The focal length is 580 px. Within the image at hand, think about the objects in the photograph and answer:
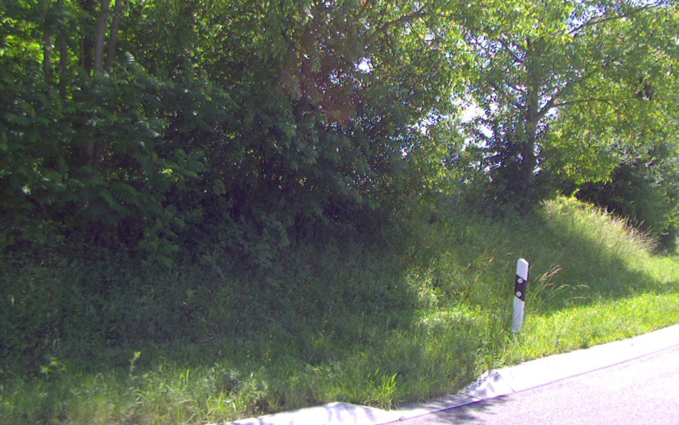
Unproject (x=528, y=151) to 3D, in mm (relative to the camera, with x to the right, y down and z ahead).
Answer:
(5731, -1777, 18313)

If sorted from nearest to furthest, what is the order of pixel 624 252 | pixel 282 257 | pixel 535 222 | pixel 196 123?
pixel 196 123
pixel 282 257
pixel 535 222
pixel 624 252

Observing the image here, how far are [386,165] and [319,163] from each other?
5.08 feet

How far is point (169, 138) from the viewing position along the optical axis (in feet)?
25.3

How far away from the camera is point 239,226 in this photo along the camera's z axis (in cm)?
876

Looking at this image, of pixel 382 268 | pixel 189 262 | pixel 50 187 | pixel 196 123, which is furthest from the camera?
pixel 382 268

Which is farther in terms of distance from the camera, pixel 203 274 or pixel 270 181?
pixel 270 181

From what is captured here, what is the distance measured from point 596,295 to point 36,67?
10088 millimetres

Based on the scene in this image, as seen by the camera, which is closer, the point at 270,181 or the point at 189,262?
the point at 189,262

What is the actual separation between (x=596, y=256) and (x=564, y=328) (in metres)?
8.18

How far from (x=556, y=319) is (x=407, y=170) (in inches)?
166

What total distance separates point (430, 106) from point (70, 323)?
682 cm

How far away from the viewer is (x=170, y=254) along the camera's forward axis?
829 centimetres

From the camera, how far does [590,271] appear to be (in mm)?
16465

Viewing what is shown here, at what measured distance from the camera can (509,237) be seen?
597 inches

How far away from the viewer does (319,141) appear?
8.96 metres

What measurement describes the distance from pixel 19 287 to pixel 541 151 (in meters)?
15.0

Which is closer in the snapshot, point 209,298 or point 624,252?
point 209,298

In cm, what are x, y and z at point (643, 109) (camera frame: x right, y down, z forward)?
(1059, -345, 2153)

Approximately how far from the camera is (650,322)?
9113 millimetres

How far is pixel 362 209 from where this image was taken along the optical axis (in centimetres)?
1104

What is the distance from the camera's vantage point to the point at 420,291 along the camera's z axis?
9.99 metres

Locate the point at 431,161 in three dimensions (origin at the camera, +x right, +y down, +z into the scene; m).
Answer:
(1.94, -1.04, 12.55)
